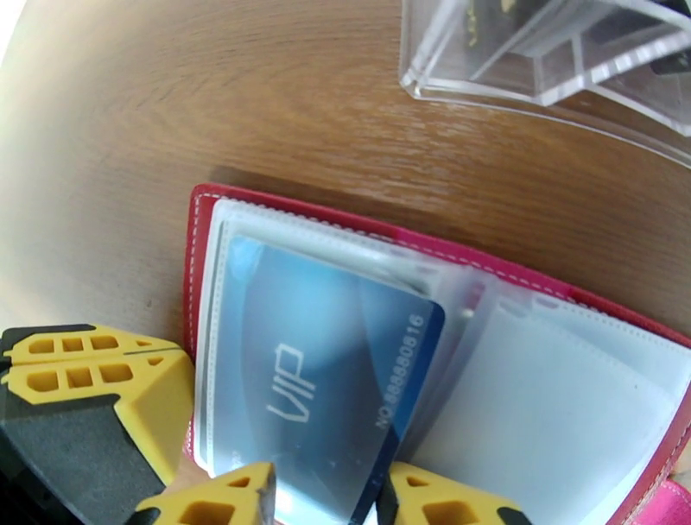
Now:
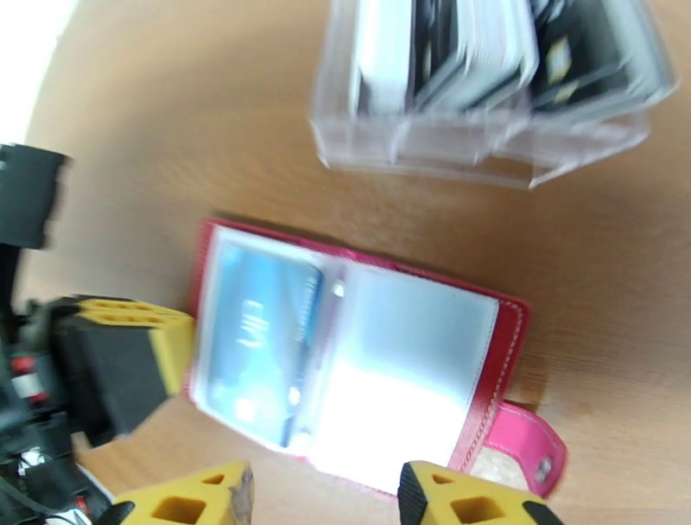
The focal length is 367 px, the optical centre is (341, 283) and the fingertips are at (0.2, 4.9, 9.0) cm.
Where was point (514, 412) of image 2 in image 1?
[666, 487]
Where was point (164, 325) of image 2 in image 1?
[136, 387]
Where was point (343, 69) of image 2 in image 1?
out of view
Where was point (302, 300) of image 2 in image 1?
[394, 356]
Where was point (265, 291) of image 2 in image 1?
[315, 329]
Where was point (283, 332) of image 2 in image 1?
[350, 408]
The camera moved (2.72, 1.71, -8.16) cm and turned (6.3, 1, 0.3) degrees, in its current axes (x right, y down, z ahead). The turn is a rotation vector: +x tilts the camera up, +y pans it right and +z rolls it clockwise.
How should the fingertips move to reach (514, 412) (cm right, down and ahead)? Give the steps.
Match in image 1: (666, 487)
Lens distortion: too large to triangulate
Estimated depth ≈ 13.2 cm
Right of the camera ≈ 7.2 cm
Down from the camera ≈ 5.4 cm
From the fingertips = (right, down, depth) − fingertips = (7.2, 5.4, 13.2) − (0.2, 4.9, 9.0) = (7.0, 0.5, 4.2) cm
Between the fingers? no
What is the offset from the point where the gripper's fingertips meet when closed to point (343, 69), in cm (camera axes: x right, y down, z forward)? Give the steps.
Match in image 1: out of view, so can't triangulate
Estimated depth ≈ 15.3 cm
Right of the camera ≈ 0.1 cm
Down from the camera ≈ -10.3 cm
From the fingertips = (right, down, depth) − fingertips = (0.1, -10.3, 15.3) − (0.2, 4.9, 9.0) = (-0.1, -15.2, 6.3) cm
Between the fingers? no
